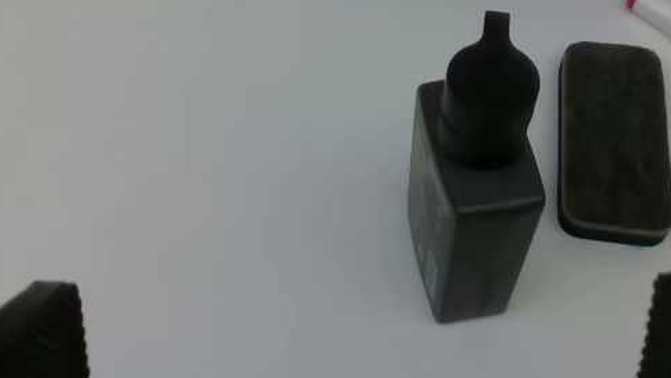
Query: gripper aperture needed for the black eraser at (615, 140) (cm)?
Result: Roughly 5.2 cm.
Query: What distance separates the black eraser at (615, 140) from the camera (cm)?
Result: Roughly 40.8 cm.
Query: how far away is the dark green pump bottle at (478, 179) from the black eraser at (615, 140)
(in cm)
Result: Roughly 13.7 cm.
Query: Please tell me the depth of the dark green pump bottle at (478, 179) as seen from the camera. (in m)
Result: Roughly 0.300 m.
